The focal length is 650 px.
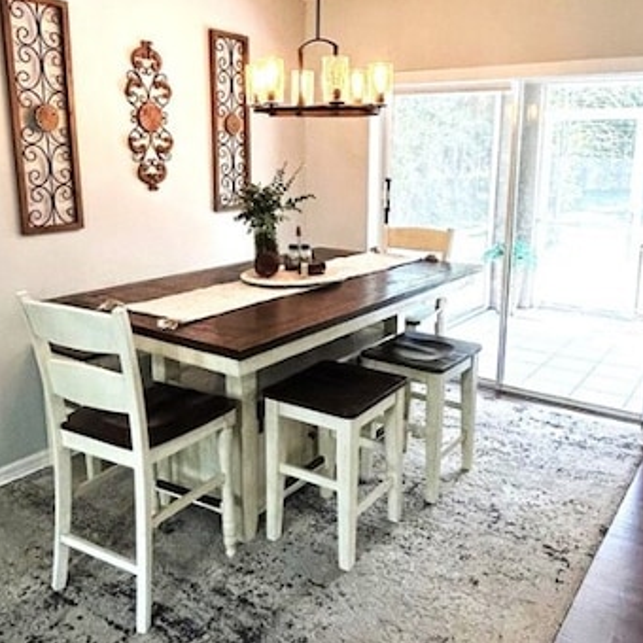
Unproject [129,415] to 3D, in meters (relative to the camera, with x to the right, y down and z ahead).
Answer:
(-0.59, 0.28, 2.06)

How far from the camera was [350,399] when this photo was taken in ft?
7.81

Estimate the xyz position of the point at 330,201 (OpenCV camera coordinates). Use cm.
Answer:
(6, -83, 441)

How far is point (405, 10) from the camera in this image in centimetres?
377

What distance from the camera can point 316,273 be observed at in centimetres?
304

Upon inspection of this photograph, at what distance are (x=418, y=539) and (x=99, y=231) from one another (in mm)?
2046

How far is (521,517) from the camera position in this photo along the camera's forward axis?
2745 millimetres

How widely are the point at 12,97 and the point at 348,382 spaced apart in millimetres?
1846

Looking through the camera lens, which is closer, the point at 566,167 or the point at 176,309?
the point at 176,309

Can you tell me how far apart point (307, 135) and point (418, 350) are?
208 centimetres

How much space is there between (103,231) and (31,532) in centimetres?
139

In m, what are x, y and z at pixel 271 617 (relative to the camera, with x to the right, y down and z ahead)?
(-0.16, 0.96, 2.20)

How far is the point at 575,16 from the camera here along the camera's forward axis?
324 cm

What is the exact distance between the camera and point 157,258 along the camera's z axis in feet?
11.5

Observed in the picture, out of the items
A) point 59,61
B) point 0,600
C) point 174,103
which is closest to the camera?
point 0,600

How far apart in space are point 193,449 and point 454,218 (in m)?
2.46

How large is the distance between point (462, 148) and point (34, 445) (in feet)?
9.87

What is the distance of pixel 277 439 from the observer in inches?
97.3

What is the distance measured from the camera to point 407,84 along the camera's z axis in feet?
12.6

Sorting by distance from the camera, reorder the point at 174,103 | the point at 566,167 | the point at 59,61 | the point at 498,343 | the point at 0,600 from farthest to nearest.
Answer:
the point at 566,167
the point at 498,343
the point at 174,103
the point at 59,61
the point at 0,600

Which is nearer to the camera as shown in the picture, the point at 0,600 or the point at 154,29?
the point at 0,600

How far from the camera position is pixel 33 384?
3.10m

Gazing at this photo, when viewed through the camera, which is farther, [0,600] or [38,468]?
[38,468]
